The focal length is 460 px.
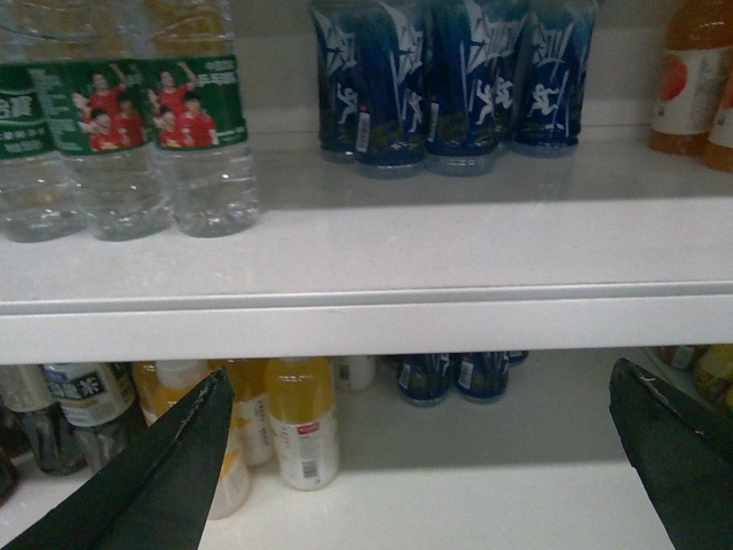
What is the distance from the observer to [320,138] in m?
0.502

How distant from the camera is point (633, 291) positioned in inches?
10.51

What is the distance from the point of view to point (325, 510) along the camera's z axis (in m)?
0.472

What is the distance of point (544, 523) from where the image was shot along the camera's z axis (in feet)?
1.504

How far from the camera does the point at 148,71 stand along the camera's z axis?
0.276m

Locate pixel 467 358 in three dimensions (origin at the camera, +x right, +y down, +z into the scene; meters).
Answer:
(0.113, 0.089, 0.575)

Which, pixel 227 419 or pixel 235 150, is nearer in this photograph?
pixel 227 419

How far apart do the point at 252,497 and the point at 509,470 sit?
0.280 meters

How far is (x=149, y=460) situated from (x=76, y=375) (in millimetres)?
414

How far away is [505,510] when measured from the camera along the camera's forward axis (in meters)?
0.472

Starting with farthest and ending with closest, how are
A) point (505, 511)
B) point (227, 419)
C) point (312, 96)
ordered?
point (312, 96) → point (505, 511) → point (227, 419)

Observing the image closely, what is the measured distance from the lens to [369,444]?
54.5cm

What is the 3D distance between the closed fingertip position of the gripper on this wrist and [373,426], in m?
0.491

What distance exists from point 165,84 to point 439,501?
0.447 meters

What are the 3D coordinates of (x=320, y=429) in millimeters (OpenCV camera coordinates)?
(-55, 139, 447)

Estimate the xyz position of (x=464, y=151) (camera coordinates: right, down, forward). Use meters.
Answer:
(0.083, -0.128, 0.436)

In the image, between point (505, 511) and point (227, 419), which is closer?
point (227, 419)

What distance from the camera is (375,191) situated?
0.418 metres

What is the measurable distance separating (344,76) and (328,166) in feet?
0.298

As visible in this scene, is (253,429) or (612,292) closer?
(612,292)

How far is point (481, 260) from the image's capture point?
11.69 inches

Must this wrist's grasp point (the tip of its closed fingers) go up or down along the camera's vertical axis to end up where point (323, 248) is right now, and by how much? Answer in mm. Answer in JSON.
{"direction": "up", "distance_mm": 49}

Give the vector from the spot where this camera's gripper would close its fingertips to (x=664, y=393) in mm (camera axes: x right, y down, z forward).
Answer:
(45, -3, -15)

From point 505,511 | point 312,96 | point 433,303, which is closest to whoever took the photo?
point 433,303

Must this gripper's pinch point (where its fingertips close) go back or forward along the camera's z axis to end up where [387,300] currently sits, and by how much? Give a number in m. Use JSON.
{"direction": "forward", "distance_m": 0.164}

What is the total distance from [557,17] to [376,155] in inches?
8.48

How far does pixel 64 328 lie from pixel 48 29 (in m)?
0.174
